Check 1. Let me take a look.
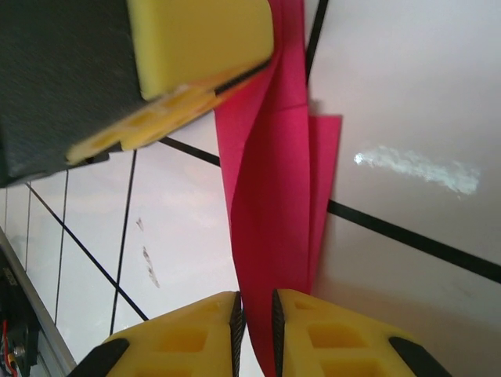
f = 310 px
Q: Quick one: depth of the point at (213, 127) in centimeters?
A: 13.1 centimeters
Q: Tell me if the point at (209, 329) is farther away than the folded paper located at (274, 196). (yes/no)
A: No
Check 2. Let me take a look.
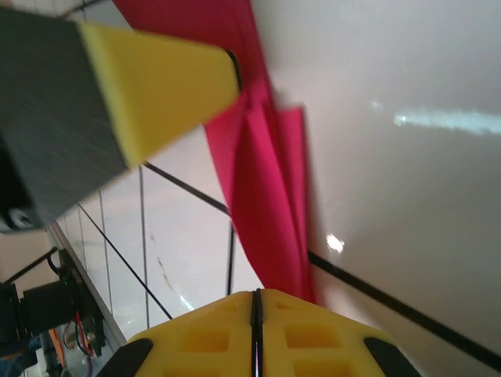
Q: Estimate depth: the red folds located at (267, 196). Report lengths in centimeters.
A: 11.2 centimeters
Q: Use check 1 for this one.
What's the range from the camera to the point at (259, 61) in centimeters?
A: 8.2 centimeters
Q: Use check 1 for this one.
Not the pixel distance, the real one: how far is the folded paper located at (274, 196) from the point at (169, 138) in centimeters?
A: 7.5 centimeters
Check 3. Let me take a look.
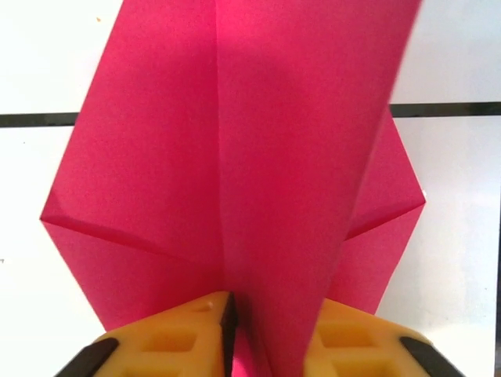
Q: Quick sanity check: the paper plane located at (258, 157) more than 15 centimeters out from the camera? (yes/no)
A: No
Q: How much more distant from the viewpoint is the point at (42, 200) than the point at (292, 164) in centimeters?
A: 3.1 centimeters
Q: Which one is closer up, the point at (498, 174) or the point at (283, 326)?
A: The point at (283, 326)
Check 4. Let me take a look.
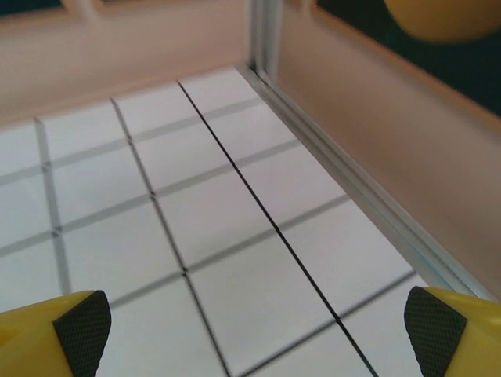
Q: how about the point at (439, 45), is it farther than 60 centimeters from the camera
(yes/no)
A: No
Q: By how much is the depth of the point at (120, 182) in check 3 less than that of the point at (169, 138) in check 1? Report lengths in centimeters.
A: 6.9 centimeters
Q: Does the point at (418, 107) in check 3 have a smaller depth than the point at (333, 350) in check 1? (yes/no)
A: No
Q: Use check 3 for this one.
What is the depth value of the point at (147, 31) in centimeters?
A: 7.9 centimeters
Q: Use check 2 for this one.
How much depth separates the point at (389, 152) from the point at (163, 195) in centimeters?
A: 10.6 centimeters
